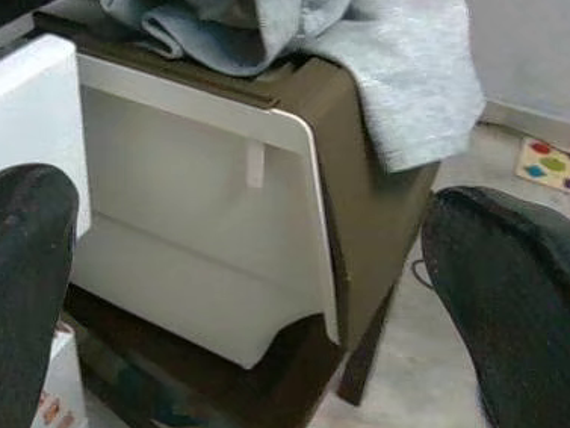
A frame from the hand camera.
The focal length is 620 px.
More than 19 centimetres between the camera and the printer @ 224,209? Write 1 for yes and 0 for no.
1

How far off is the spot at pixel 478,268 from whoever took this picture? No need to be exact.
9 centimetres

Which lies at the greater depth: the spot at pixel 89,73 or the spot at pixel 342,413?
the spot at pixel 342,413

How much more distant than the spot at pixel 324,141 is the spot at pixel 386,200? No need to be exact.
9 centimetres

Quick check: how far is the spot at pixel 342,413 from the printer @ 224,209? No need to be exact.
70 centimetres

